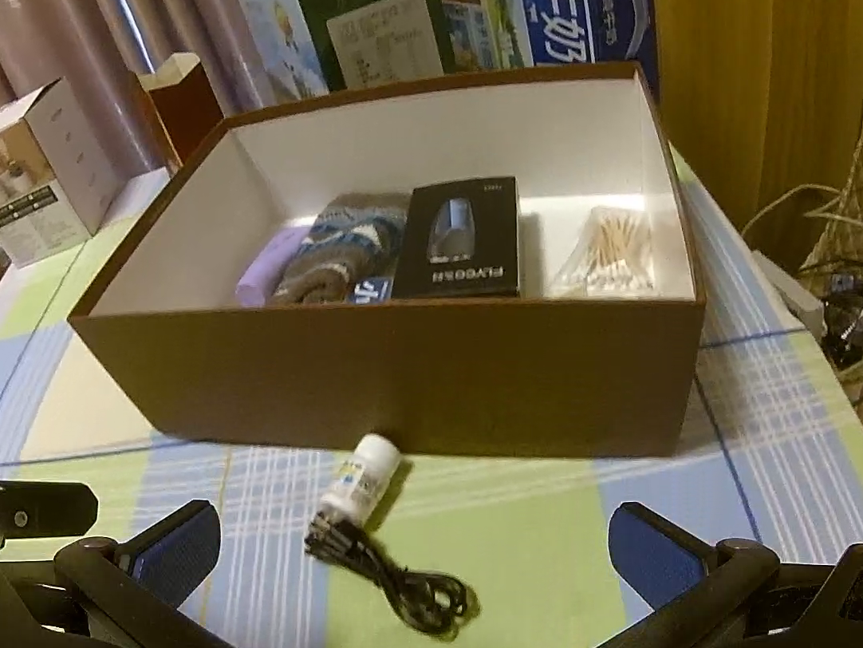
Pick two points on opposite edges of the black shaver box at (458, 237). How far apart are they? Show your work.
Physical size ≈ 7.8 cm
Edges: (404, 238), (518, 236)
Size in the image = √((518 − 404)² + (238 − 236)²) = 114 px
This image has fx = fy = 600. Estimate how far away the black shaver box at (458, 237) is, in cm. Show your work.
Depth = focal length × physical size / size in the image = 600 × 7.8 / 114 = 41.1 cm
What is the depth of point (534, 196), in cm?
46.8
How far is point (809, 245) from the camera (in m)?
0.815
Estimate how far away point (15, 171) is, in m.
0.549
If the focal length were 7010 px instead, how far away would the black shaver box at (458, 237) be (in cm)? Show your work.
Depth = focal length × physical size / size in the image = 7010 × 7.8 / 114 = 479.6 cm
